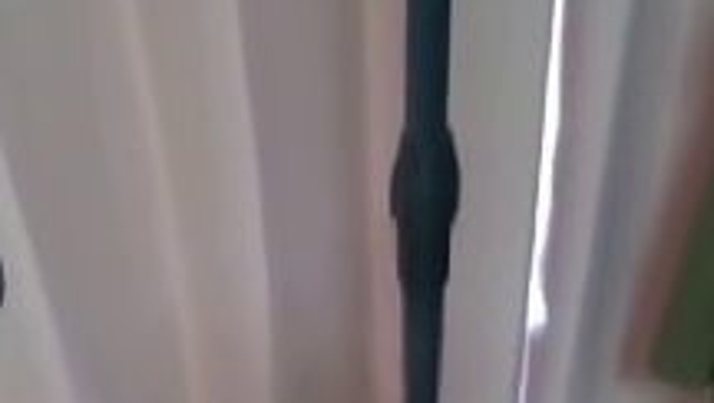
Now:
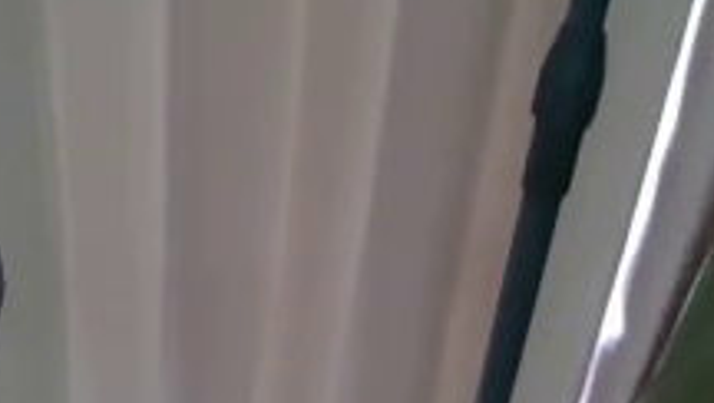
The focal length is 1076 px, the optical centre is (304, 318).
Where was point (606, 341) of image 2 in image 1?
[534, 327]
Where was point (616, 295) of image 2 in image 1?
[535, 284]
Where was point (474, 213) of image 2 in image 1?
[372, 229]
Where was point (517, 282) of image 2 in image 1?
[418, 364]
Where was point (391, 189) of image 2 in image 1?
[282, 225]
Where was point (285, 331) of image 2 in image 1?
[209, 374]
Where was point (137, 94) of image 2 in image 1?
out of view
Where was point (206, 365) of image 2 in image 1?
out of view
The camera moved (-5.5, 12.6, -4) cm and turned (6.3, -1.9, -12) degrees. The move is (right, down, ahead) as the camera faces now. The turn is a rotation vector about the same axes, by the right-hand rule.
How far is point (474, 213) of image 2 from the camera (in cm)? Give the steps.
Same point in image 1: (372, 229)
Lens distortion: small
Corrected for the turn = (372, 229) rotated by (-6.3, 1.9, 12) degrees = (412, 366)
Disparity in y = 366 - 213 = 153 px
Pixels from centre = 366 - 318 = 48 px
Depth = (focal length * move down - pixels from centre * move ahead) / disparity = (1076 * 12.6 - 48 * (-4)) / 153 = (13557.6 - (-192)) / 153 = 13749.6 / 153 = 89.9 cm
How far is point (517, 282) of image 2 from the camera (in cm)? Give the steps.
Same point in image 1: (418, 364)
Lens distortion: small
Corrected for the turn = (418, 364) rotated by (-6.3, 1.9, 12) degrees = (431, 510)
Disparity in y = 510 - 282 = 228 px
Pixels from centre = 510 - 318 = 192 px
Depth = (focal length * move down - pixels from centre * move ahead) / disparity = (1076 * 12.6 - 192 * (-4)) / 228 = (13557.6 - (-768)) / 228 = 14325.6 / 228 = 62.8 cm
